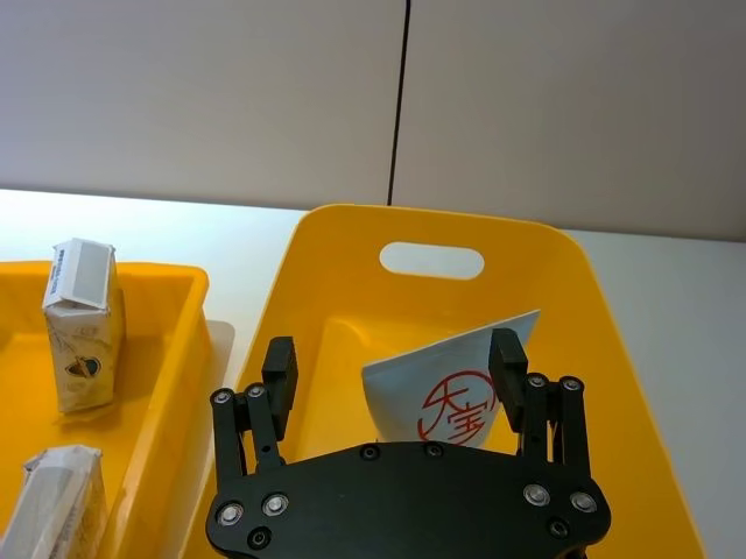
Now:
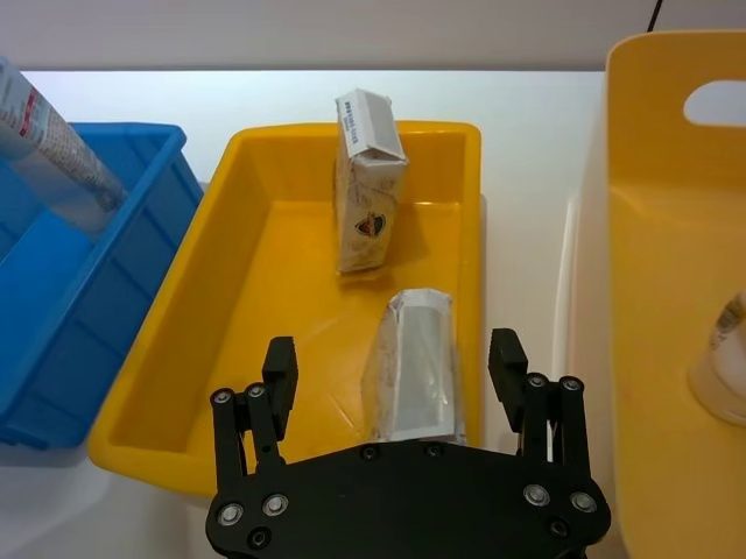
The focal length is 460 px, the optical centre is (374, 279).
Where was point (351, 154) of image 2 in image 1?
[44, 304]
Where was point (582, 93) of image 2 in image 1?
hidden
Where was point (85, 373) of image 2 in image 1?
out of view
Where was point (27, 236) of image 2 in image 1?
out of view
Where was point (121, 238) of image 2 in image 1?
out of view
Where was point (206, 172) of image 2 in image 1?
out of view
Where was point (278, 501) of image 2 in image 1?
on the gripper
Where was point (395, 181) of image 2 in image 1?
[98, 327]
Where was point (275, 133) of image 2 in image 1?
[2, 271]
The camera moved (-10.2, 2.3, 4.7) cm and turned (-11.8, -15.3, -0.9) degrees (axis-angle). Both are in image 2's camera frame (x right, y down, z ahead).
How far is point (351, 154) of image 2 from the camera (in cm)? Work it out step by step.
In image 1: (44, 304)
Lens distortion: small
With the camera's turn undone = (44, 304) rotated by (11.8, 15.3, 0.9) degrees = (202, 208)
Parallax in x = 202 − 351 = -149 px
Pixels from centre = 202 − 374 = -172 px
Depth = (focal length × move right − pixels from centre × move ahead) ÷ parallax = (460 × (-10.2) − (-172) × 4.7) ÷ (-149) = (-4692 − (-808.4)) ÷ (-149) = -3883.6 ÷ (-149) = 26.1 cm
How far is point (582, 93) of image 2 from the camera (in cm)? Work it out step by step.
In image 1: hidden, so can't triangulate
Estimated depth ≈ 43.3 cm
